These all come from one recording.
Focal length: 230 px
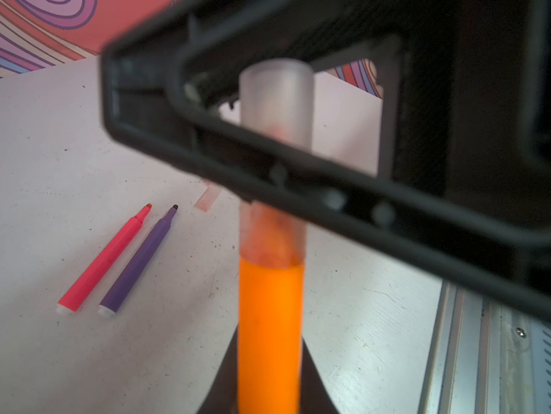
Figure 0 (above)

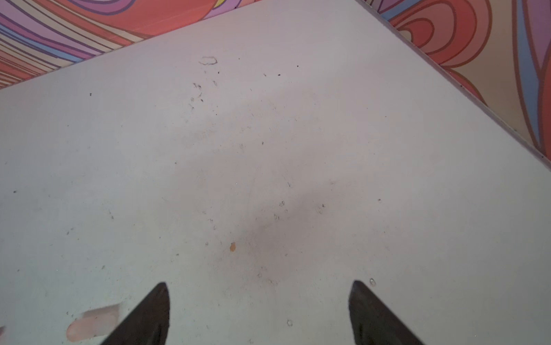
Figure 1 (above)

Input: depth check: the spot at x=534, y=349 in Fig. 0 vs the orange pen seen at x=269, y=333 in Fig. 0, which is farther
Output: spot at x=534, y=349 in Fig. 0
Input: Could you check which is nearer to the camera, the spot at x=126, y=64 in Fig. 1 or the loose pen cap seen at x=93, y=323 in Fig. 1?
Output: loose pen cap seen at x=93, y=323 in Fig. 1
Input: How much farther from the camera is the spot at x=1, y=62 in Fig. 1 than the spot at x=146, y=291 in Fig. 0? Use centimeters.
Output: 12.9
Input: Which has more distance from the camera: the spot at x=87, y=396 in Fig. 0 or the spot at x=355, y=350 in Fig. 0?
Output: spot at x=355, y=350 in Fig. 0
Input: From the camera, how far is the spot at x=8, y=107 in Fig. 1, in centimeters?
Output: 33.0
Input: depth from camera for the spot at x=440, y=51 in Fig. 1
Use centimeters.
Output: 37.6
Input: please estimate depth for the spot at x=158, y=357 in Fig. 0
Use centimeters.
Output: 19.5
